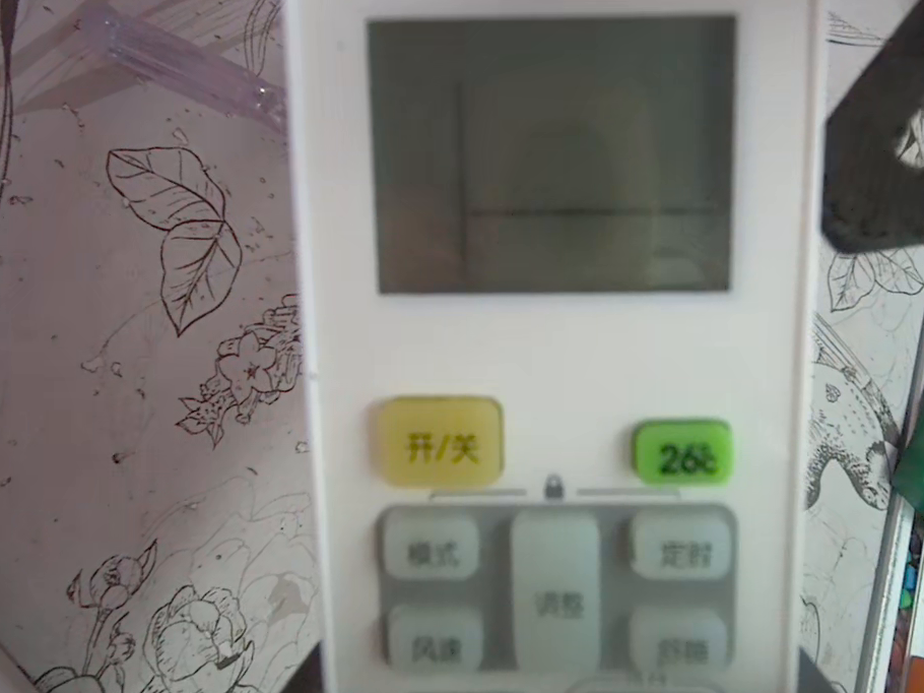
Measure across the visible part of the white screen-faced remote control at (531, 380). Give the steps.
True size ≈ 5.3 cm
Edges: (306, 380), (806, 380)
Size in the image = 806 - 306 = 500 px
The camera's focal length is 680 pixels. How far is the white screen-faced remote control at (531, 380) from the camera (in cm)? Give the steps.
Depth = focal length * true size / size in the image = 680 * 5.3 / 500 = 7.2 cm
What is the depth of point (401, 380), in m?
0.072
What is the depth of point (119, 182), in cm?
23.9
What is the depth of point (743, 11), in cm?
6.7
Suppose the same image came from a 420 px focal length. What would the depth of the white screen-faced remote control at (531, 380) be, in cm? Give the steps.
Depth = focal length * true size / size in the image = 420 * 5.3 / 500 = 4.5 cm
